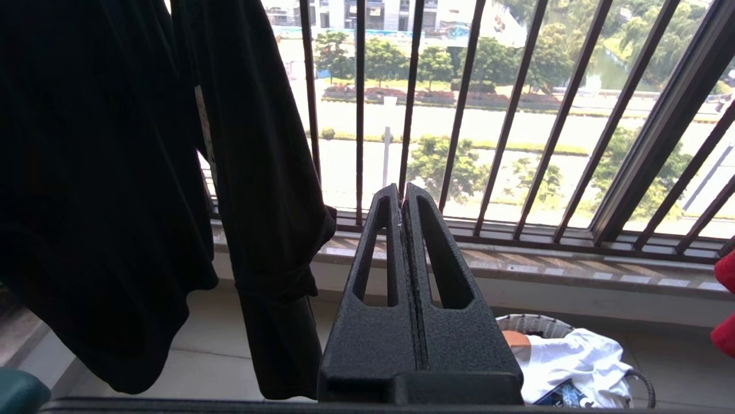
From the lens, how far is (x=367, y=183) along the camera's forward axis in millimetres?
1188

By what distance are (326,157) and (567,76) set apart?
68.1cm

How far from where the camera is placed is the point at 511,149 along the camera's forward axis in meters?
1.04

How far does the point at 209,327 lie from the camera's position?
4.257 ft

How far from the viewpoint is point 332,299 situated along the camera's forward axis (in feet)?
4.48

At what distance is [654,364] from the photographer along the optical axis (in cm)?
117.9

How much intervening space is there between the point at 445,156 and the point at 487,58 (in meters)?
0.29

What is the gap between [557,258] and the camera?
3.903 ft

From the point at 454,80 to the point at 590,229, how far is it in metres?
0.69

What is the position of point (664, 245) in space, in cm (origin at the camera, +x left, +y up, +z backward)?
(-93.7, -10.9, -116.3)

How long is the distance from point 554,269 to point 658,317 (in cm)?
42.5

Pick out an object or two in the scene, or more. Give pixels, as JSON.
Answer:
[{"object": "black T-shirt", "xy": [115, 173]}]

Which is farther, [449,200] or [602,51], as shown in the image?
[449,200]

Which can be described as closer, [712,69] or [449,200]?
[712,69]

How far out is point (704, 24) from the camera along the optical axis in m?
0.82

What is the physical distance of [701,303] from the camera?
115.5 cm

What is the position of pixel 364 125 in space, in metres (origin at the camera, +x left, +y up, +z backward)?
(0.004, 0.240, -1.063)
